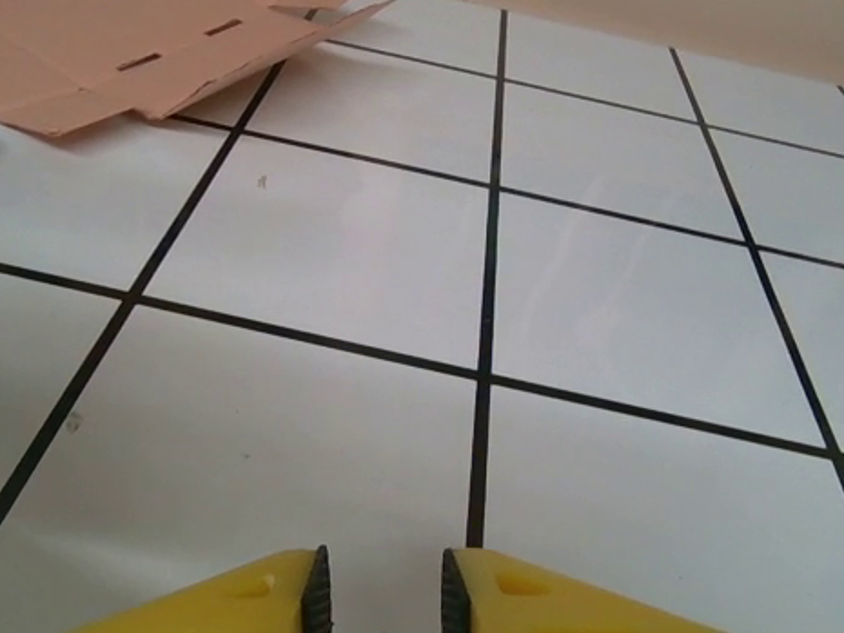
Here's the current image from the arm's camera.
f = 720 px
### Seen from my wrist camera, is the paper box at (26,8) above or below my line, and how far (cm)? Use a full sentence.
The up/down move of the end effector in its own frame that lines it up with the paper box at (26,8) is 5.8 cm up.

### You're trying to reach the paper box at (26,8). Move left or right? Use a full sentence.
Relative to my fingers, the paper box at (26,8) is on my left.

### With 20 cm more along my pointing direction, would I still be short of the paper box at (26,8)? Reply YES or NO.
YES

